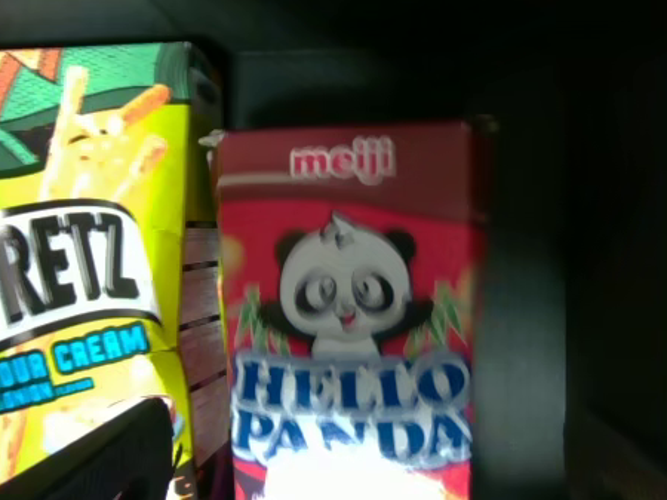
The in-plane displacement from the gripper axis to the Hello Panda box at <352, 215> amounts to 0.1 in left and 1.4 in up.
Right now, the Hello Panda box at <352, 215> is 1.9 in from the gripper tips.
